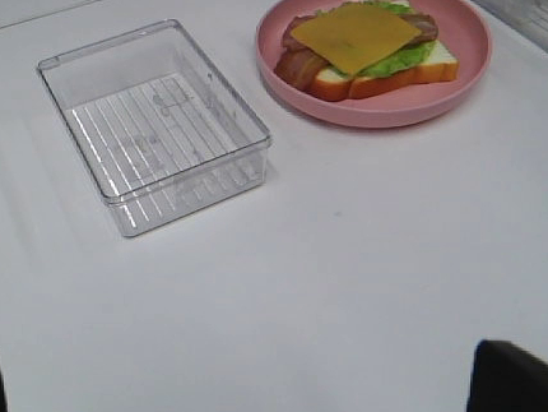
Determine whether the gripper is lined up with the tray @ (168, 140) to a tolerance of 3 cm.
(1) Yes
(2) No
2
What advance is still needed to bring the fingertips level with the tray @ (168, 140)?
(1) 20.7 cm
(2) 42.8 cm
2
